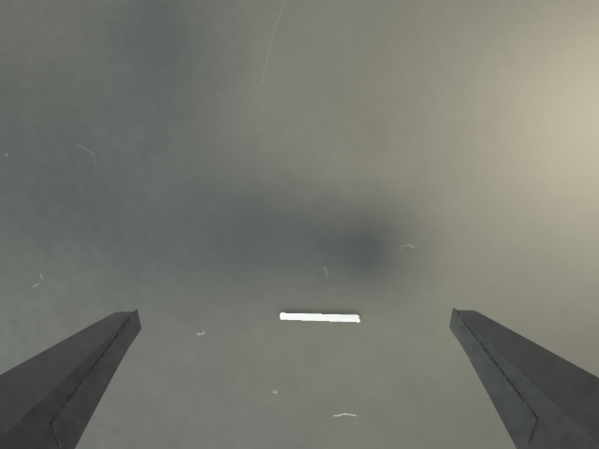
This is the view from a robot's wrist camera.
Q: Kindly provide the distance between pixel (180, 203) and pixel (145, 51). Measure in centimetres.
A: 6.7 cm
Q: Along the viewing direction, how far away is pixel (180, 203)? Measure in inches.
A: The depth is 6.3 in.
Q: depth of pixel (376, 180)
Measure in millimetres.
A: Its depth is about 124 mm.
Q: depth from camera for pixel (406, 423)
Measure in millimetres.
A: Estimated at 165 mm.
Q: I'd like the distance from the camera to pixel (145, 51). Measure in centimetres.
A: 13.6 cm or so.
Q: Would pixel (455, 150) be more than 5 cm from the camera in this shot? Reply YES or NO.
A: YES
